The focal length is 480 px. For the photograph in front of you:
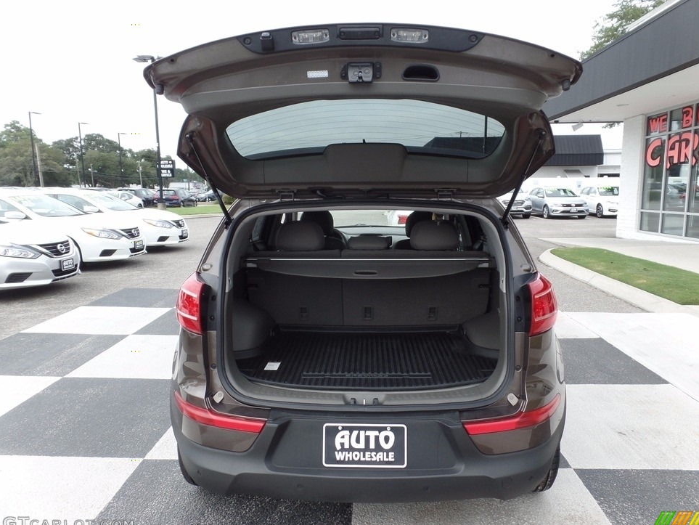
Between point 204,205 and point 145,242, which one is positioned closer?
point 145,242

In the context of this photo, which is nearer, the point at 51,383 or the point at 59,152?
the point at 51,383

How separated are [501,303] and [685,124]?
1238 cm

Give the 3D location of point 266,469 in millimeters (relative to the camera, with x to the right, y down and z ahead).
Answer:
(-304, 761, 1754)

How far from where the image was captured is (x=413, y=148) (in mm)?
2246

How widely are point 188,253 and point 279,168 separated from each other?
9.07 metres

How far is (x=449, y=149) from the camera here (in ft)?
7.38

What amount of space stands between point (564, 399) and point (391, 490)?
0.87 metres

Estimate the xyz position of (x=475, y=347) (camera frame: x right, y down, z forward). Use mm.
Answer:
(702, 472, 2633)

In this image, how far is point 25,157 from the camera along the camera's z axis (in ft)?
217

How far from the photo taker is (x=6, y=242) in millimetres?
6266

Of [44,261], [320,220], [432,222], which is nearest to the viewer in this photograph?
[432,222]

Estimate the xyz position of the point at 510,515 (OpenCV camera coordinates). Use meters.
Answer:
(0.73, 1.15, 2.15)

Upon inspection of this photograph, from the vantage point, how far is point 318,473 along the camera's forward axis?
173 cm

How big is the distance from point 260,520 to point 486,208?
1738 millimetres

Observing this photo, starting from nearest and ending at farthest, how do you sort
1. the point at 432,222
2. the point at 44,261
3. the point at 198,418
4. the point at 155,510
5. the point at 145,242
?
1. the point at 198,418
2. the point at 155,510
3. the point at 432,222
4. the point at 44,261
5. the point at 145,242

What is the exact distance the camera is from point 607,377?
3725 mm

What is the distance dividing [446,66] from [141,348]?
387cm

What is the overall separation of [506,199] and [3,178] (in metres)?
70.2

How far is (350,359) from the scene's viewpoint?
8.77ft

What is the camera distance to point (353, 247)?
313 centimetres

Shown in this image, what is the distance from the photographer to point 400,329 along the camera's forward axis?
123 inches

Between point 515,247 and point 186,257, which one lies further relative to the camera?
point 186,257
